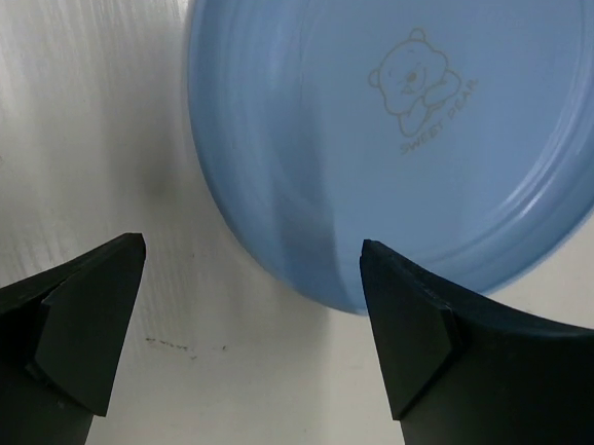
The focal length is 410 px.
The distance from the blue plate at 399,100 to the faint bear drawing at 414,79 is 1 centimetre.
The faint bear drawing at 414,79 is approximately 3 centimetres in width.
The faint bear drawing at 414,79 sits 17 centimetres from the camera.
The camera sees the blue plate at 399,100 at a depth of 17 centimetres.
